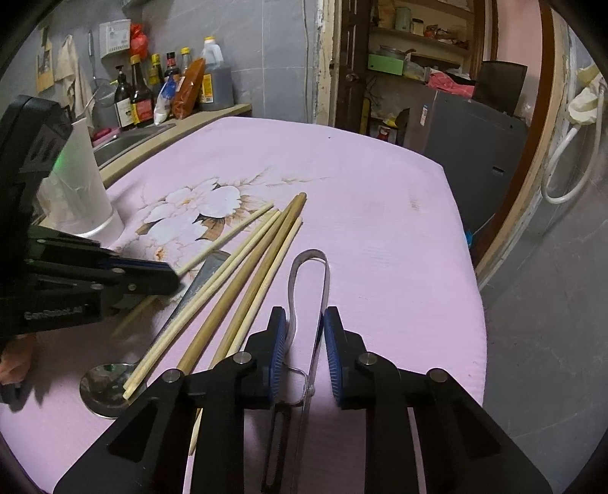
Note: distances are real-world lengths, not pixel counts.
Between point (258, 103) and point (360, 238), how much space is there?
2.131ft

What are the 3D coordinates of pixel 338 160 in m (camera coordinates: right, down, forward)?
(0.049, -0.122, 0.289)

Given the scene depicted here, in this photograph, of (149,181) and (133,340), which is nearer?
(133,340)

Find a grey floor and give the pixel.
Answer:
(540, 304)

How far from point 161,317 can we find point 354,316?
0.129 meters

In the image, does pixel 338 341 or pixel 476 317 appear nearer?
pixel 338 341

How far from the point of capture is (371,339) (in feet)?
0.415

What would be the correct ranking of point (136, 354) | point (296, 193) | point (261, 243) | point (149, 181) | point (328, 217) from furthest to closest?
point (149, 181) → point (296, 193) → point (328, 217) → point (261, 243) → point (136, 354)

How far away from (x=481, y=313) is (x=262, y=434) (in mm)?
166

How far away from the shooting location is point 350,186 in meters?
0.247

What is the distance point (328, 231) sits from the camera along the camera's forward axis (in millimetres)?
193

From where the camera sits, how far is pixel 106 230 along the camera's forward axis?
0.578 ft

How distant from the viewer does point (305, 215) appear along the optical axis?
0.208 meters

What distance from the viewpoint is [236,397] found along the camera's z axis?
0.062 metres

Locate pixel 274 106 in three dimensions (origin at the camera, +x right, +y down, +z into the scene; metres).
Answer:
(-0.082, -0.450, 0.609)

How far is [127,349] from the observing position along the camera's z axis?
0.114 meters

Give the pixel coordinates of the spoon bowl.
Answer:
(105, 386)

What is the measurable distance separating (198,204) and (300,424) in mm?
211

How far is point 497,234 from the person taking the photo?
2.087 ft
